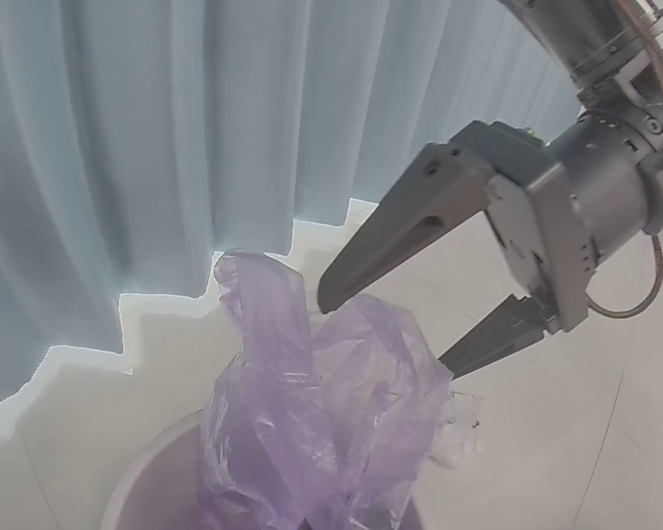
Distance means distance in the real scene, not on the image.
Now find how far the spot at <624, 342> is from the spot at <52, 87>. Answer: 1183 mm.
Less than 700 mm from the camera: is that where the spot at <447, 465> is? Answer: Yes.
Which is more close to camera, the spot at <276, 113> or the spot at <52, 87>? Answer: The spot at <52, 87>.
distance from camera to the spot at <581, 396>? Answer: 579 mm.
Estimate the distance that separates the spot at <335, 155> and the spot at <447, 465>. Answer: 601 mm.
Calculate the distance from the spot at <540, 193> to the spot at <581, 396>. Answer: 702 mm.
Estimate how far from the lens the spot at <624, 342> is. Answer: 715 mm.
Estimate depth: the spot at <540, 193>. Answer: 97 mm.
